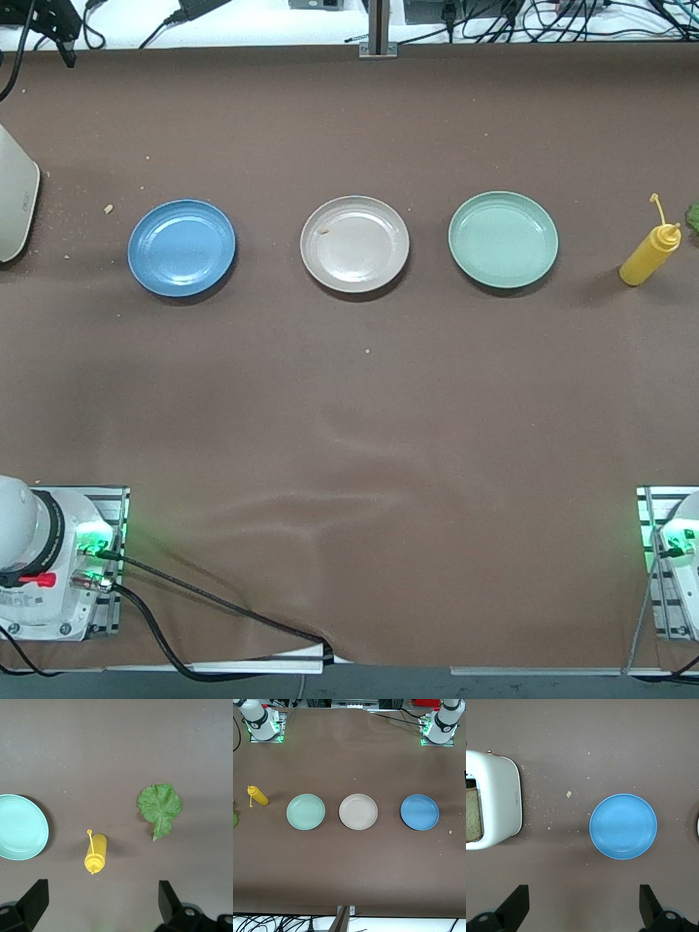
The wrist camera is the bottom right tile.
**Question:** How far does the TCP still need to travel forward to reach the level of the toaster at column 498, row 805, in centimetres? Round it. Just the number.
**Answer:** 27

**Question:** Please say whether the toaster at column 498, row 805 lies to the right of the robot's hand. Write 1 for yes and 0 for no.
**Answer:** 0

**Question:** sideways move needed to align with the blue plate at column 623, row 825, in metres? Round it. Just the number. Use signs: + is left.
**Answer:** -0.09

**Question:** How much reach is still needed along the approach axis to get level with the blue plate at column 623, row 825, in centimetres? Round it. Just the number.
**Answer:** 41

